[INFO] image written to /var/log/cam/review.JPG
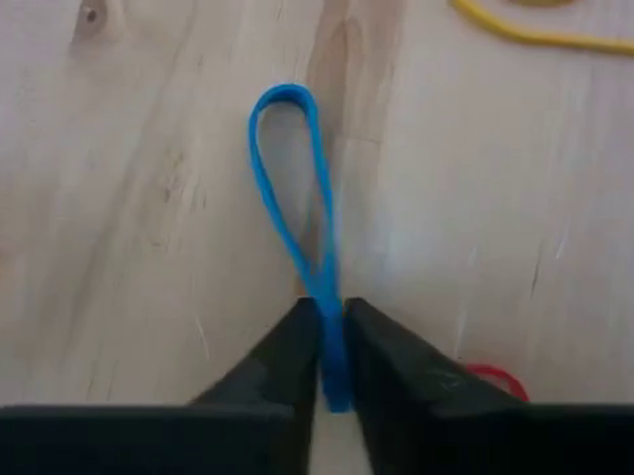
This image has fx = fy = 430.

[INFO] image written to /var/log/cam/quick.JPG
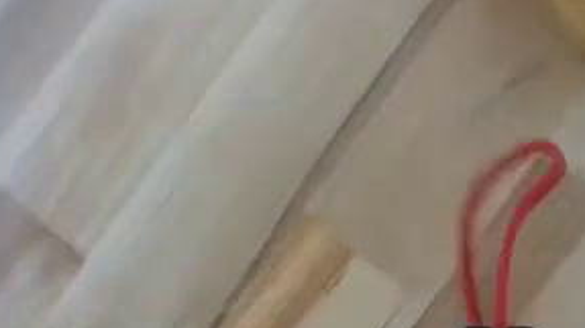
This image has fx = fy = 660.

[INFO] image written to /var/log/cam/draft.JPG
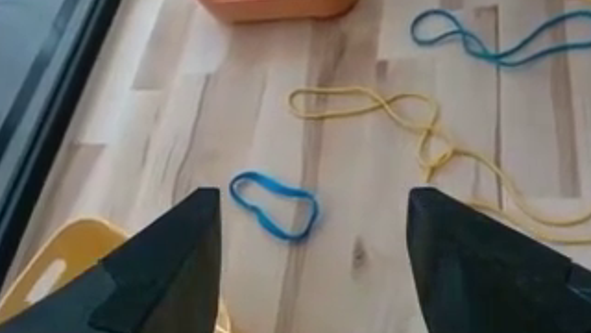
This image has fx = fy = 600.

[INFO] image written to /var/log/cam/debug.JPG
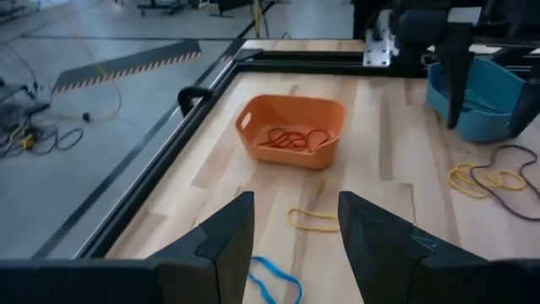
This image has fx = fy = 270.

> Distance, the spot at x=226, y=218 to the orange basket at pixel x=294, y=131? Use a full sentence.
A straight line from the spot at x=226, y=218 to the orange basket at pixel x=294, y=131 would be 384 mm long.
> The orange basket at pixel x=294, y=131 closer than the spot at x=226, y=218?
no
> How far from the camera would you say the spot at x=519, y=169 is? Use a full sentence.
The distance from the camera to the spot at x=519, y=169 is 356 mm.
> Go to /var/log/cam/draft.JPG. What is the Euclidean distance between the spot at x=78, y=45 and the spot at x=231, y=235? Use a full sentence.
A straight line from the spot at x=78, y=45 to the spot at x=231, y=235 would be 263 mm long.
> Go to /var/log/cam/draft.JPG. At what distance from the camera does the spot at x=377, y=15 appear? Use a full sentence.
As far as I can tell, the spot at x=377, y=15 is 475 mm from the camera.
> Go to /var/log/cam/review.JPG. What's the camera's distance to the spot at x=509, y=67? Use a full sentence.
The distance from the camera to the spot at x=509, y=67 is 120 mm.
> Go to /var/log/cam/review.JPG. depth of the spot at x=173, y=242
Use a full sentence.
The image puts the spot at x=173, y=242 at a depth of 111 mm.
